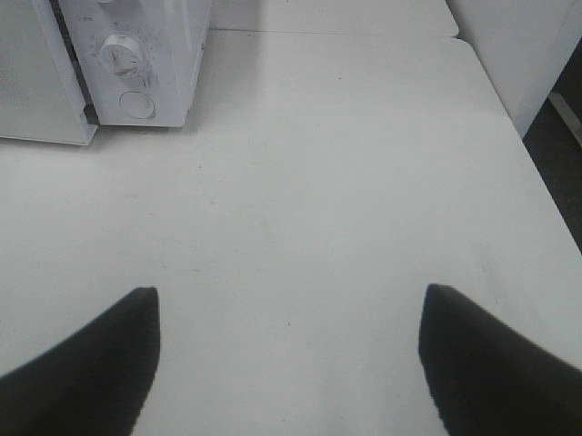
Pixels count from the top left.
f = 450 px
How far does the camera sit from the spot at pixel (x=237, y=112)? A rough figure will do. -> 56 cm
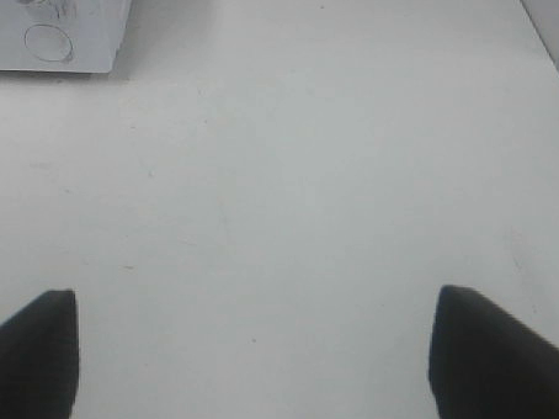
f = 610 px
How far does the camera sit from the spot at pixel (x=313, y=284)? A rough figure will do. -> 41 cm
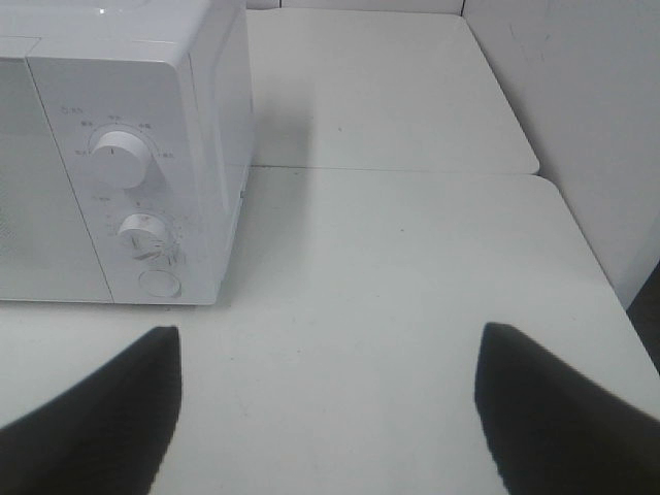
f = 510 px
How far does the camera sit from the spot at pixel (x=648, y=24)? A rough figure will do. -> 49 cm
